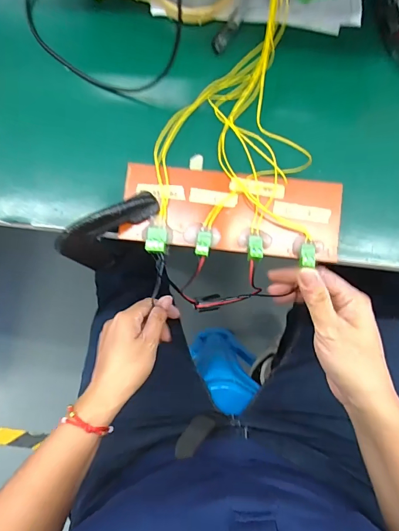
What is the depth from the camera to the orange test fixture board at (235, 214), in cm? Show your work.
Edge pixels: (124, 198), (340, 219)
Real size across the view ≈ 20.0 cm
Apparent size = √((340 − 124)² + (219 − 198)²) = 217 px
Focal length ≈ 370 px
Depth = focal length × real size / apparent size = 370 × 20.0 / 217 = 34.1 cm
